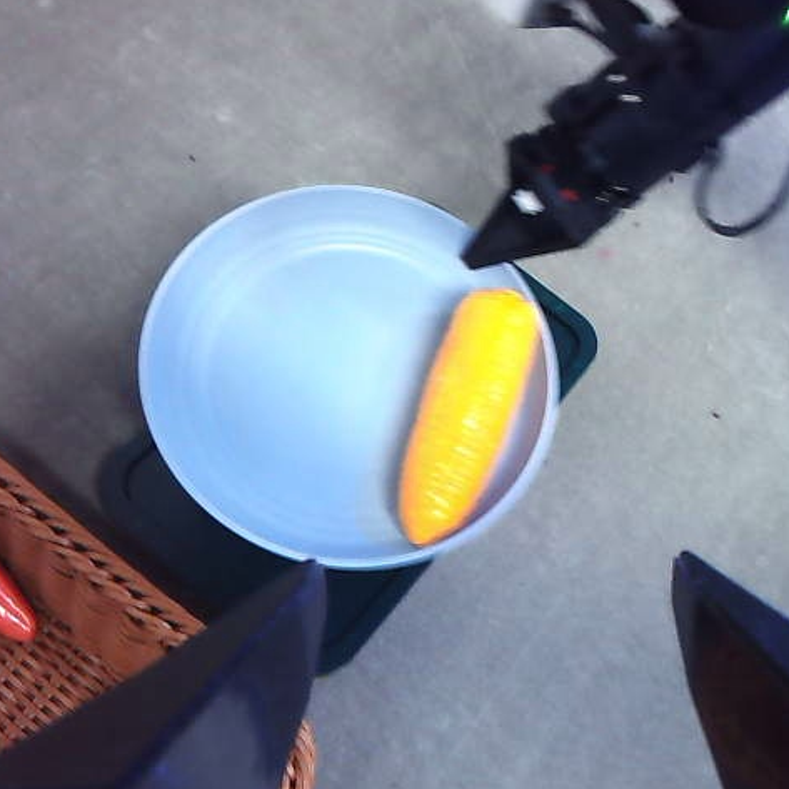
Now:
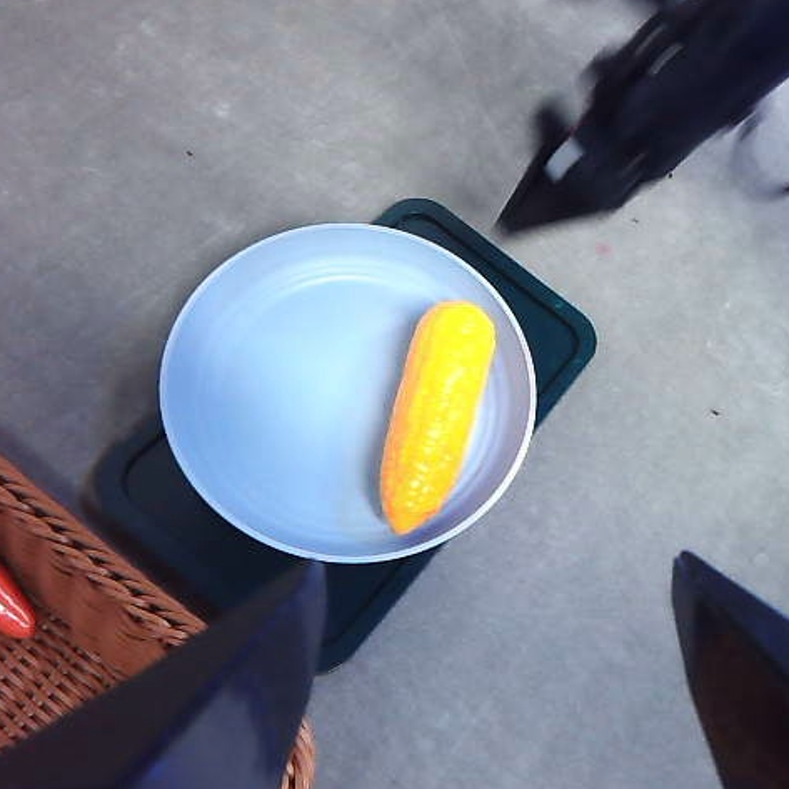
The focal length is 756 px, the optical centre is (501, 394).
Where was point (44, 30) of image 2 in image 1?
[46, 35]
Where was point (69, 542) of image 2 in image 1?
[70, 545]
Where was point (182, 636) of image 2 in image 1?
[183, 638]
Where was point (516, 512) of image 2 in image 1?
[516, 515]
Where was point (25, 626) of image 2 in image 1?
[26, 628]
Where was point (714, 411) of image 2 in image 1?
[715, 413]
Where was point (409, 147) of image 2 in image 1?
[410, 151]
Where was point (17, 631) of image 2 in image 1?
[18, 633]
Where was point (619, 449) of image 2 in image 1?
[620, 452]
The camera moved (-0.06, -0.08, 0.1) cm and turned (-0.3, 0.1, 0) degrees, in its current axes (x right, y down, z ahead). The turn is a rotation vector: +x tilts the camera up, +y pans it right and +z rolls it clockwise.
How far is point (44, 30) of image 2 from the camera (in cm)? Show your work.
In image 1: (46, 35)
Lens distortion: small
Without the rotation = (46, 35) rotated by (0.3, -0.1, 0) degrees = (43, 30)
Disparity in x = 43 - 44 = -1 px, too small to triangulate
Estimated depth ≈ 51.4 cm
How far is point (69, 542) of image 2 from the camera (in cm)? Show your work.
In image 1: (70, 545)
Lens distortion: small
Without the rotation = (70, 545) rotated by (0.3, -0.1, 0) degrees = (69, 541)
Disparity in y = 541 - 542 = -1 px, too small to triangulate
Estimated depth ≈ 33.0 cm
